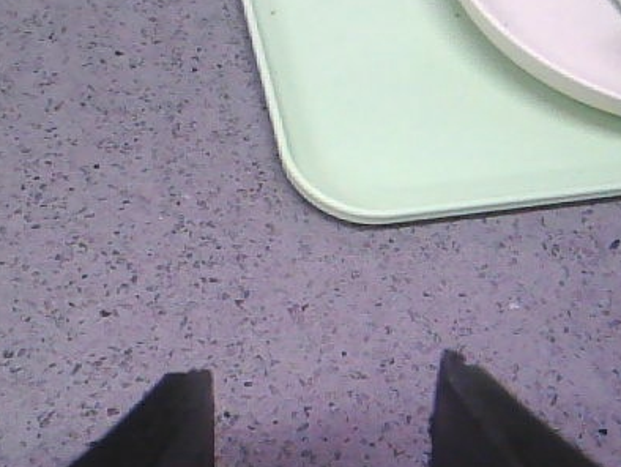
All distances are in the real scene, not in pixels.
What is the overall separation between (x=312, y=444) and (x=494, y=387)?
0.150 m

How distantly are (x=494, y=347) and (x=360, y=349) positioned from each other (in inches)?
1.90

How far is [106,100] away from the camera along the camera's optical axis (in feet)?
1.012

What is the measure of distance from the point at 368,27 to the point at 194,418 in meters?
0.274

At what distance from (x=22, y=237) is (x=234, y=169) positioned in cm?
8.0

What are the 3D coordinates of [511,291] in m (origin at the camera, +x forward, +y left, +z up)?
(0.286, -0.075, -0.021)

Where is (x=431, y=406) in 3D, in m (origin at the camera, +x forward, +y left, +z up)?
(0.259, -0.040, -0.058)

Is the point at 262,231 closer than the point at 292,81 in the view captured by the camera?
Yes

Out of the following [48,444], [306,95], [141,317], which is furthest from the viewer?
[306,95]

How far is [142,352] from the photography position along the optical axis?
25.5cm

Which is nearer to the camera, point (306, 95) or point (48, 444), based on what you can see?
point (48, 444)

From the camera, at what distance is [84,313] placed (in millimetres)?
260

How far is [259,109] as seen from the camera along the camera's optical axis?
0.316 metres

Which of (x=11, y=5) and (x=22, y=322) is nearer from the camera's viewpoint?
(x=22, y=322)

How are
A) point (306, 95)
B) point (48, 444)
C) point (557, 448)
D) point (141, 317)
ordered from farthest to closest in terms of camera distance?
point (306, 95), point (141, 317), point (48, 444), point (557, 448)

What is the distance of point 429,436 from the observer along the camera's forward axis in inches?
9.95

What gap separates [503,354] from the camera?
10.69 inches

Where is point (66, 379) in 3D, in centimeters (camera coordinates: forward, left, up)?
(24.7, 7.7, -4.6)

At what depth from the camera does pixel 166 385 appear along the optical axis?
0.109m

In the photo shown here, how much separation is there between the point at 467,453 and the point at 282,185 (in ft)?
0.679

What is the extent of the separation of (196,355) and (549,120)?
0.182 metres

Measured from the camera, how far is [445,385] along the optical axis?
0.110 m

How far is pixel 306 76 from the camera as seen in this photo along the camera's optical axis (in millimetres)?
328
